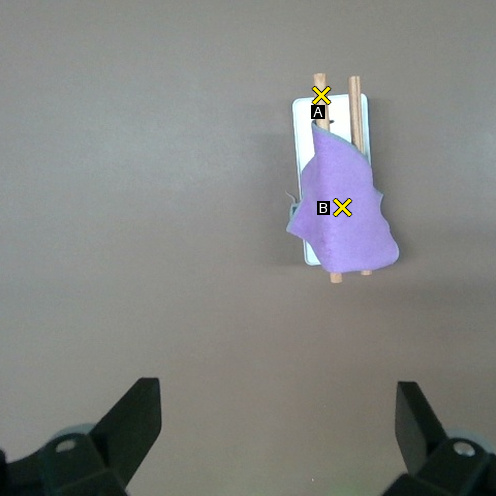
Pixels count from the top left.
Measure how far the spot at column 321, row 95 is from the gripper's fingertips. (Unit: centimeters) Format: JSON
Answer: {"answer_cm": 36.7}
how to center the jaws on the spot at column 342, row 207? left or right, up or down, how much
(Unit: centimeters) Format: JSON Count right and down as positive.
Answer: {"right_cm": 5.3, "down_cm": -8.8}
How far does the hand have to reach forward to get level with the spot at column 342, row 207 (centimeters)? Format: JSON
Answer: {"answer_cm": 30.7}
